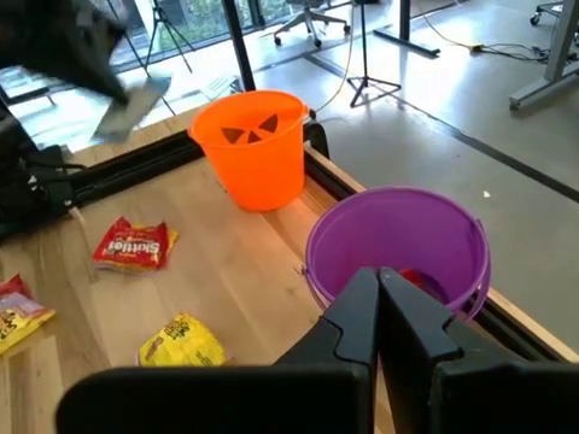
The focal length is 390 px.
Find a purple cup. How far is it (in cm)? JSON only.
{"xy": [396, 246], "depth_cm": 38.8}
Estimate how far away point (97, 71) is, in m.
0.342
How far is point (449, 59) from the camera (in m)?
2.950
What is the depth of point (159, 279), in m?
0.467
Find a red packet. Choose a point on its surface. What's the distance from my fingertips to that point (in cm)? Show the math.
Where the fingertips would meet: at (381, 284), depth ≈ 10.9 cm
Red packet: at (134, 246), depth ≈ 48.0 cm
Ahead = object depth - fingertip depth = 48.0 - 10.9 = 37.1 cm
Right of the fingertips ≈ -26.8 cm
Down from the fingertips ≈ 1.7 cm
Distance = √(ahead² + right² + down²) = √(37.1² + (-26.8)² + 1.7²) = 45.8 cm
